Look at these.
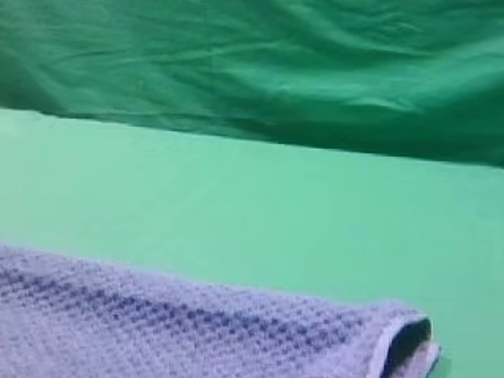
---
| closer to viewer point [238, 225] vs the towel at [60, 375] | The towel at [60, 375] |
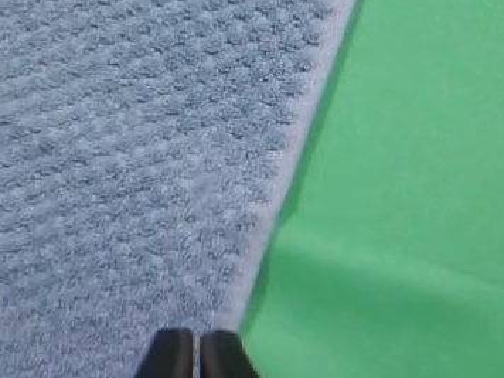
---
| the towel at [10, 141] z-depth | 0.232 m |
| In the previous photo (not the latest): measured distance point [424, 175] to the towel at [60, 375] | 0.383 m |
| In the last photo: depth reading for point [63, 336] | 0.228 m |
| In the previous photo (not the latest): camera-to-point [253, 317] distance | 0.442 m |
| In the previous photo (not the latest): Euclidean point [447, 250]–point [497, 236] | 0.045 m |
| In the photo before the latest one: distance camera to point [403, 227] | 0.603 m |
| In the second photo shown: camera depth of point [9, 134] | 0.232 m |
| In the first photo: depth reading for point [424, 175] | 0.690 m |
